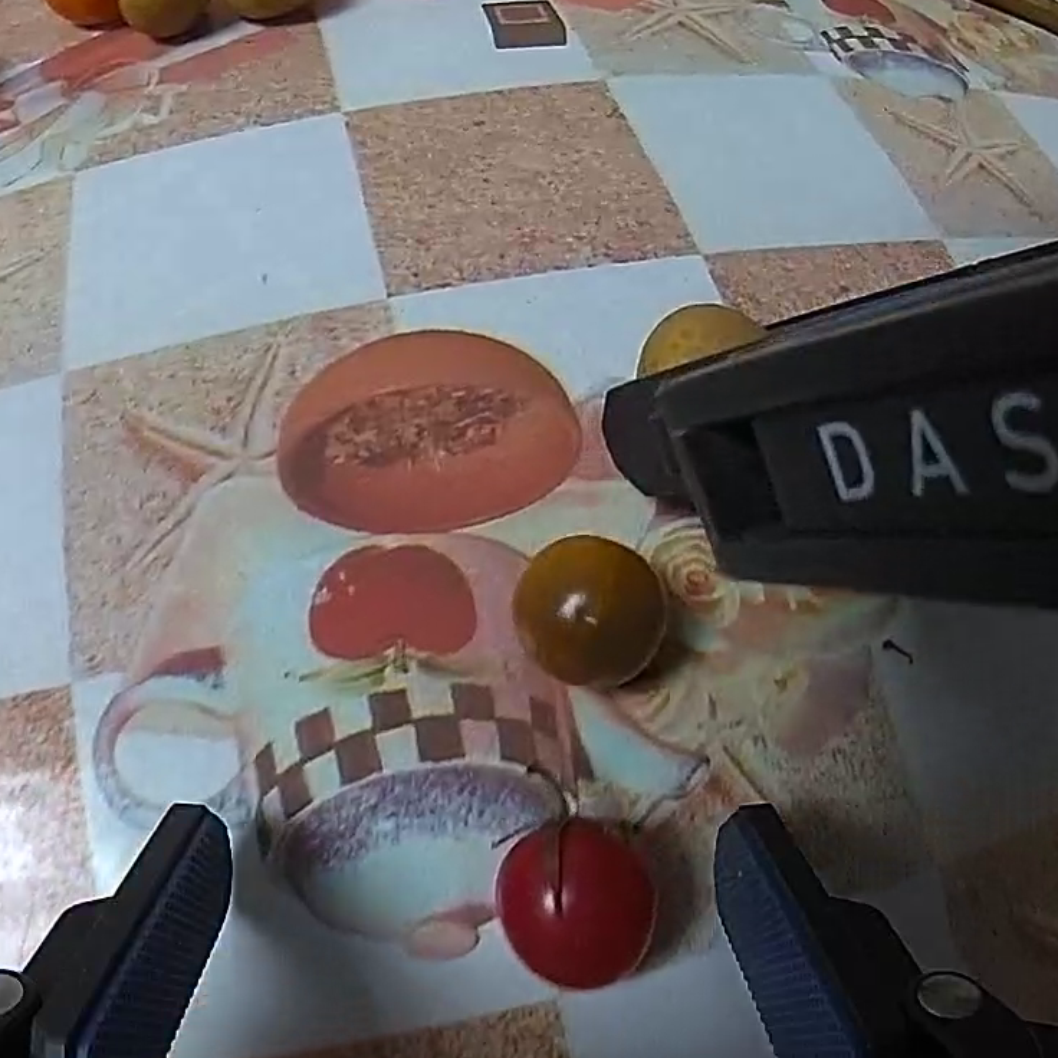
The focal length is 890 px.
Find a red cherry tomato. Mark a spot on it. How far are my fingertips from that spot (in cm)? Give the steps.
Where the fingertips would meet: pixel (470, 817), depth ≈ 13.1 cm
Red cherry tomato: pixel (571, 886), depth ≈ 10.9 cm
Forward = object depth − fingertip depth = 10.9 − 13.1 = -2.2 cm
Right of the fingertips ≈ 1.3 cm
Down from the fingertips ≈ 0.4 cm
Straight-line distance = √(forward² + right² + down²) = √((-2.2)² + 1.3² + 0.4²) = 2.6 cm
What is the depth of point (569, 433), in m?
0.154
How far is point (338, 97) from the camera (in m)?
0.190
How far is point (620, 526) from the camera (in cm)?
14.8
